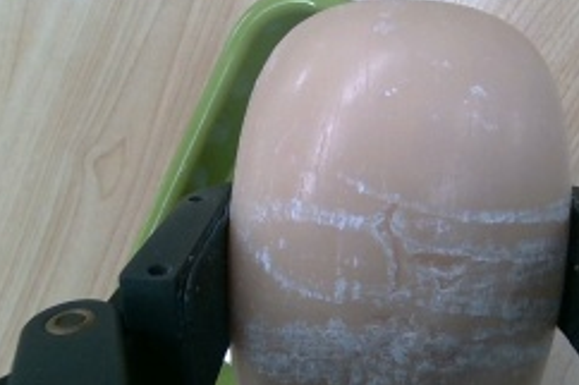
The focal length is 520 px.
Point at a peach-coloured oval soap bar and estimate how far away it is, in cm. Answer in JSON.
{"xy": [400, 199], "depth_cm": 6.5}
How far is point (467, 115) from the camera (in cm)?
6.6
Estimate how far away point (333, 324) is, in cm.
6.9
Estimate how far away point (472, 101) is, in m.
0.07
